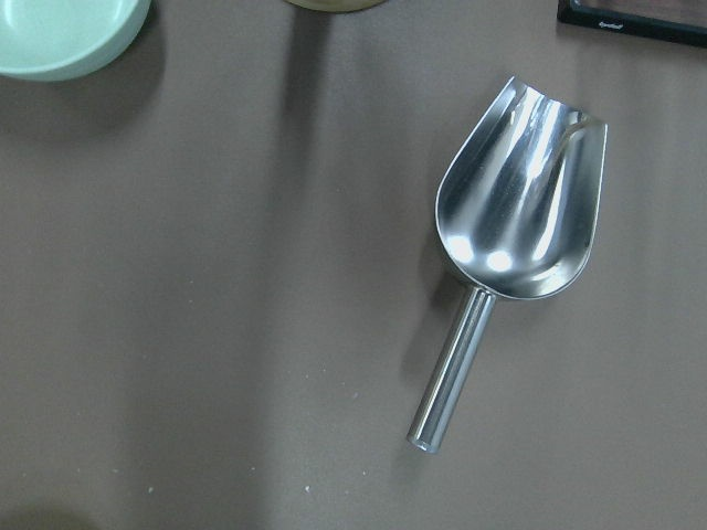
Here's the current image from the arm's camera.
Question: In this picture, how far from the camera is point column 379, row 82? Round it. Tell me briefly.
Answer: Approximately 13 inches.

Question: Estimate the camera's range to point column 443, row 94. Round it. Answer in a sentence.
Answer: The camera is 13 inches from point column 443, row 94.

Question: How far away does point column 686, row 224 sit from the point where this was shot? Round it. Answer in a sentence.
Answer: It's about 13 inches away.

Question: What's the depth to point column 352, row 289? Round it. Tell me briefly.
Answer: Estimated at 13 inches.

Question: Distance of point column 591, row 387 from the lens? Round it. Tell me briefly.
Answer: Looks like 13 inches.

